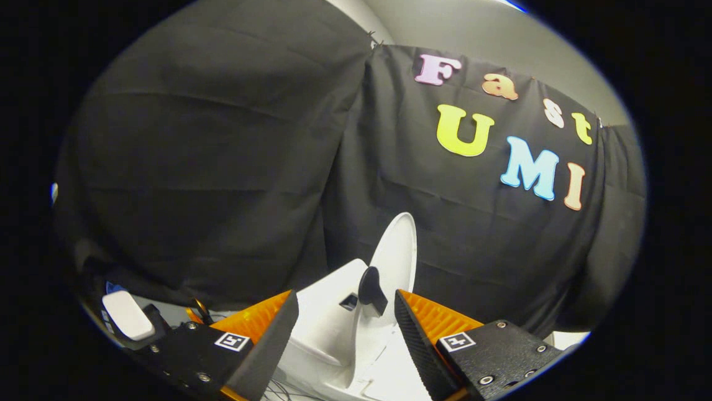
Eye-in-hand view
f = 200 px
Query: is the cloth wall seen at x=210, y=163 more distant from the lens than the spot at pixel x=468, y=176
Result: No.
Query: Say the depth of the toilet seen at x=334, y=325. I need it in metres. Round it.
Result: Roughly 0.30 m.
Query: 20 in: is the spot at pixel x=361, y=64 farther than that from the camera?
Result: Yes.
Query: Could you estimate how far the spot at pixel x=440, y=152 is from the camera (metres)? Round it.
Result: Roughly 1.03 m.
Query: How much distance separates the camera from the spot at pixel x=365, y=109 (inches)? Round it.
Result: Roughly 45 in.
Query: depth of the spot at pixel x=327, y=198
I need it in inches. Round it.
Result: Roughly 46 in.
